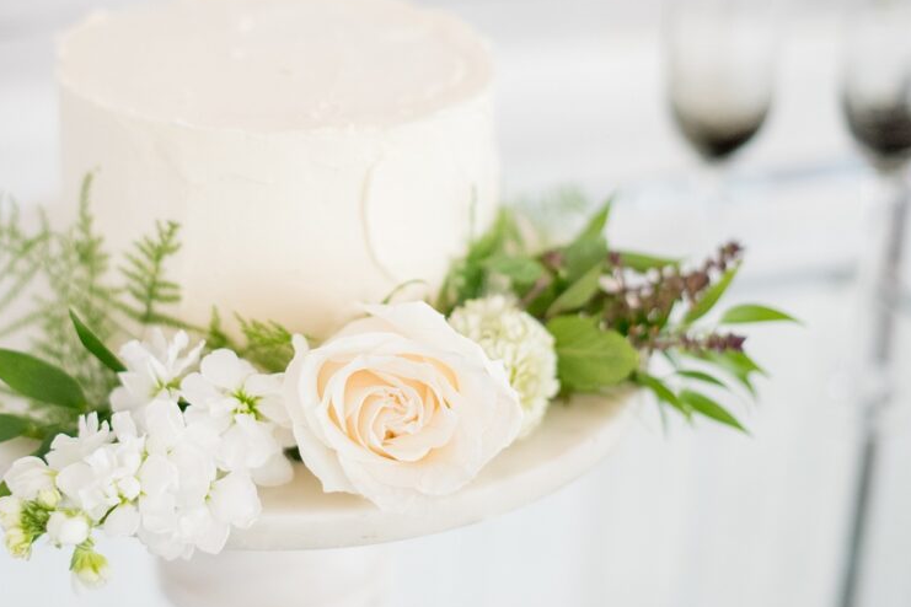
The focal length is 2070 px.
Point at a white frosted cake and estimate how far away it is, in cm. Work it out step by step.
Position in the image: (285, 144)
Edges: (63, 113), (497, 171)
Apparent size = sqrt((497 - 63)**2 + (171 - 113)**2) = 438 px
Real size ~ 15.4 cm
Distance = focal length * real size / apparent size = 2070 * 15.4 / 438 = 72.8 cm
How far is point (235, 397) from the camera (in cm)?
67.0
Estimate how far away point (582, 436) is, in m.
0.722
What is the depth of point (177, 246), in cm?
70.5
